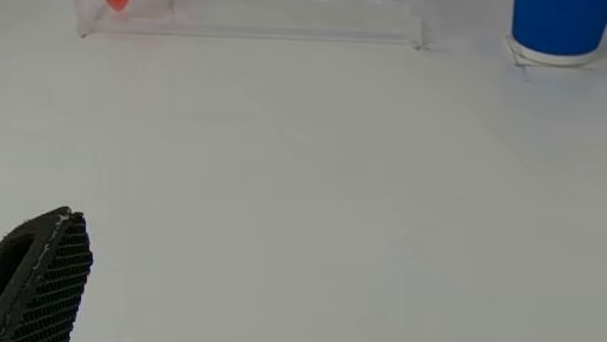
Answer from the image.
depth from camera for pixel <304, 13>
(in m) Its depth is about 0.546 metres.
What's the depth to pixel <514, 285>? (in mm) Approximately 326 millimetres.
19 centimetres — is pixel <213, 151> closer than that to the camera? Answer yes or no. no
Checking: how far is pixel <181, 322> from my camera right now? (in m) Depth: 0.302 metres.
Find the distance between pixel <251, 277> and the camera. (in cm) Around 32.7 centimetres.
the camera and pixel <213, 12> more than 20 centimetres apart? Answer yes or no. yes
